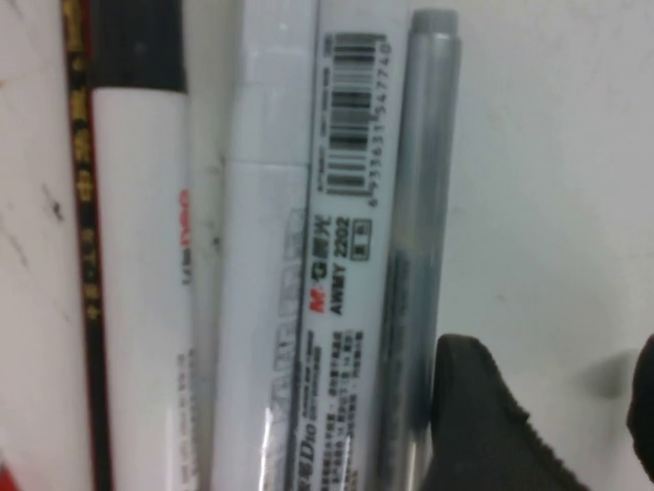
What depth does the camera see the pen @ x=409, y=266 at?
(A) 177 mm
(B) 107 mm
(B) 107 mm
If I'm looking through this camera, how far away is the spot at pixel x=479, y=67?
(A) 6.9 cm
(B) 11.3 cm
(B) 11.3 cm
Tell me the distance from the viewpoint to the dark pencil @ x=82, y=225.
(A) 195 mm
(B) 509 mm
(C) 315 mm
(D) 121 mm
(D) 121 mm
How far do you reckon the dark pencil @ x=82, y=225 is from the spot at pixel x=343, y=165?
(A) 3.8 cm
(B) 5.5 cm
(B) 5.5 cm
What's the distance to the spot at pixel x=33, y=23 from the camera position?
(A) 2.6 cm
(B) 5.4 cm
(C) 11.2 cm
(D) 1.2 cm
(C) 11.2 cm
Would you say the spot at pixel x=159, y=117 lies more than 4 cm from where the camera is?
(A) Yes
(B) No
(A) Yes
